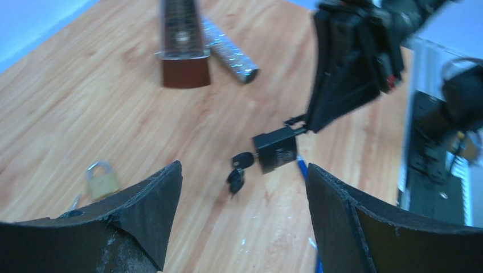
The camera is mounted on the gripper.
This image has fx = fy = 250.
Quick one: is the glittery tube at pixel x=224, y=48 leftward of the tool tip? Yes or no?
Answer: yes
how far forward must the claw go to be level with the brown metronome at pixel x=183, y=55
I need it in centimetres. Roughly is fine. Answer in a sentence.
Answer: Measured along the approach axis, the fingertips are short of the brown metronome at pixel x=183, y=55 by 28 cm.
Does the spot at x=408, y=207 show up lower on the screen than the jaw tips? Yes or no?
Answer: Yes.
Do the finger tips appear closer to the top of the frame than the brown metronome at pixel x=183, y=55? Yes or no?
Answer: No.
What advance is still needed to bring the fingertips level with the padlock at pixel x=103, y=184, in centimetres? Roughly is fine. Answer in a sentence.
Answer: Along the tool axis, the padlock at pixel x=103, y=184 sits beyond the tool tip by 9 cm.
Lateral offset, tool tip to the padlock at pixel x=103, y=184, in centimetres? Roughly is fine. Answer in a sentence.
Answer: Measured left/right from the fingertips, the padlock at pixel x=103, y=184 sits 20 cm left.
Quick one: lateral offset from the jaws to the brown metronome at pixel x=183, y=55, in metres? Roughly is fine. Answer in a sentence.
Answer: I need to move sideways to line up with the brown metronome at pixel x=183, y=55, and the move is 0.10 m left.
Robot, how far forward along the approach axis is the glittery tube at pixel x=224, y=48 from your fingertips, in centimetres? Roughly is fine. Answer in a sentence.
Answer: Moving straight along its axis, the tool tip reaches the level of the glittery tube at pixel x=224, y=48 after 36 cm.
